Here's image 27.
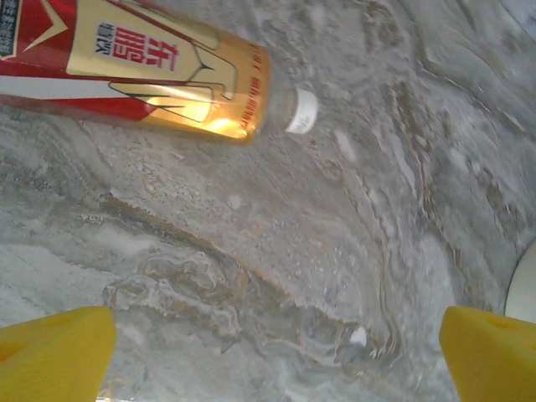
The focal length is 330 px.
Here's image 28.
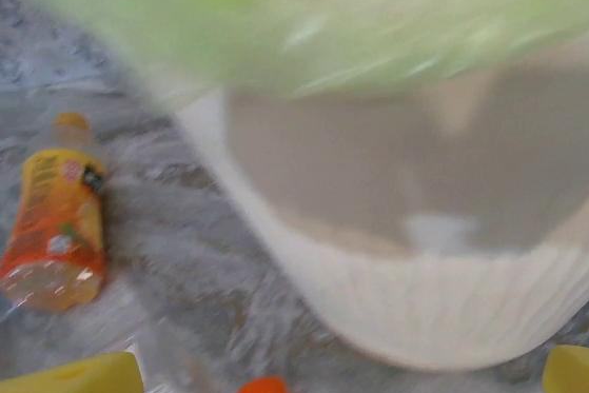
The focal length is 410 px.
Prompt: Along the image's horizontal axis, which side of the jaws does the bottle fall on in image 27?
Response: left

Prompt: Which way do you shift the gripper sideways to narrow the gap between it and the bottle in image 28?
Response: left

